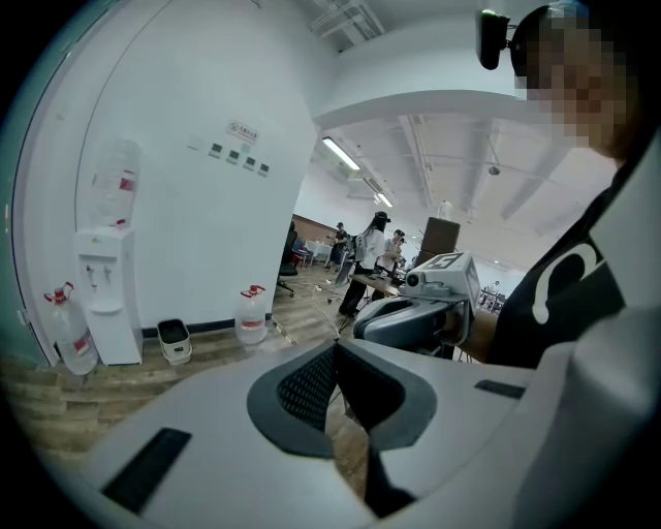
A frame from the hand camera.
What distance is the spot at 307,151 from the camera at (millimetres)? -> 1314 mm
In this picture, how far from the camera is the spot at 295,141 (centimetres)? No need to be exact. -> 118 cm
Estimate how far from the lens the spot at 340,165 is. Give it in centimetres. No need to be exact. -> 392 cm
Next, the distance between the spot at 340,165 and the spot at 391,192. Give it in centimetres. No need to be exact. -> 216 cm
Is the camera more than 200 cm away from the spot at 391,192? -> yep
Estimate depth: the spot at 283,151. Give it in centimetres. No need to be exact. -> 115 cm
